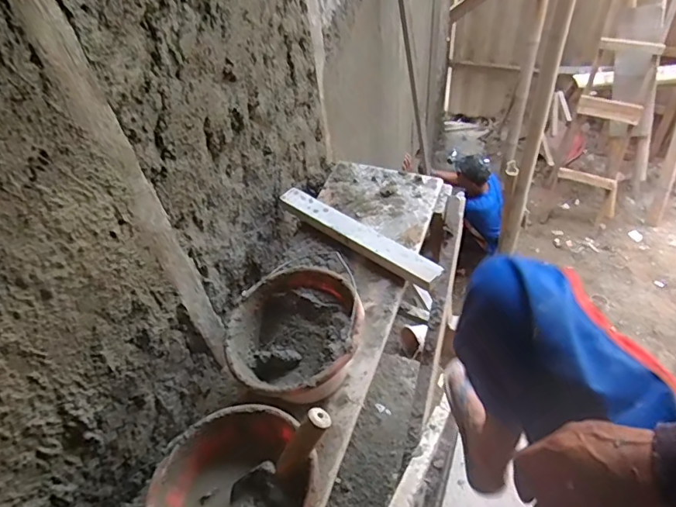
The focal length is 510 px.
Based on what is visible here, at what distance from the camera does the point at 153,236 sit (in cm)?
92.2

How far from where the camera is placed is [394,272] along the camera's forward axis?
3.756 feet

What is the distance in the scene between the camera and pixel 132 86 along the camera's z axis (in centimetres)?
80.1

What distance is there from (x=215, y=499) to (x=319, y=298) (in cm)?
38.2

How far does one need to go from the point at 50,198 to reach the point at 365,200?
2.638 feet

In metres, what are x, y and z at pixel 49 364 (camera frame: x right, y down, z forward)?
(-0.420, 0.162, 0.746)

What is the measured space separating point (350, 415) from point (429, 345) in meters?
0.458

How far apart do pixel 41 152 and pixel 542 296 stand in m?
0.638

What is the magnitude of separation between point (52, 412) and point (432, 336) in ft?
2.937

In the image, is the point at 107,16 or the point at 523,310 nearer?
the point at 523,310

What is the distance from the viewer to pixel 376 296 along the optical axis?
1.125 m

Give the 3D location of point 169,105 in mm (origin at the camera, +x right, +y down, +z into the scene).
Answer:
(-296, -260, 897)

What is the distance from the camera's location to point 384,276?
1162mm

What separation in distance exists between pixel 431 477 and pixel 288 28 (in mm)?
2196

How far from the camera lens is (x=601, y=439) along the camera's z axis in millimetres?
396

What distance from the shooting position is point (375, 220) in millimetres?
1287

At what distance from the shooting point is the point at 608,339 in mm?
536

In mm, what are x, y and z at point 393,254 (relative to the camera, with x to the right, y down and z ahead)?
(127, 3, 1146)

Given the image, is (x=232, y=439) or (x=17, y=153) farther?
(x=232, y=439)

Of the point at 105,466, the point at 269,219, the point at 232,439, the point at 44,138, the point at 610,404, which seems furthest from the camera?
the point at 269,219

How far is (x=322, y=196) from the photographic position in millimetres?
1375

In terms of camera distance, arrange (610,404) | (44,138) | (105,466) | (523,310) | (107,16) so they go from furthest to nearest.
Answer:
(105,466) → (107,16) → (44,138) → (523,310) → (610,404)

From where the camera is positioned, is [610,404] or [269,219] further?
[269,219]
